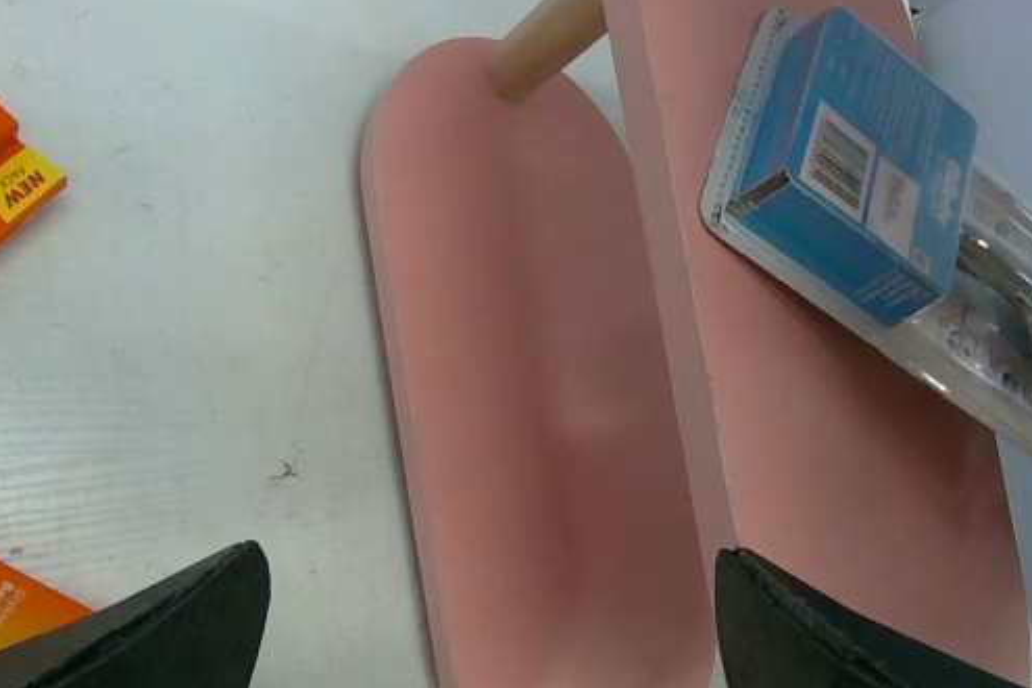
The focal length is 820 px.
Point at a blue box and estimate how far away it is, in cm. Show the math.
Position in the image: (855, 174)
Opposite edges: (767, 99), (957, 231)
Span in the image = √((957 − 767)² + (231 − 99)²) = 231 px
Real span ≈ 7.7 cm
Distance from the camera = focal length × real span / span in the image = 820 × 7.7 / 231 = 27.3 cm
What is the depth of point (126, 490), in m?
0.319
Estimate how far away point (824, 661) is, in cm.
9.7
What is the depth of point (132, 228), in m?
0.334
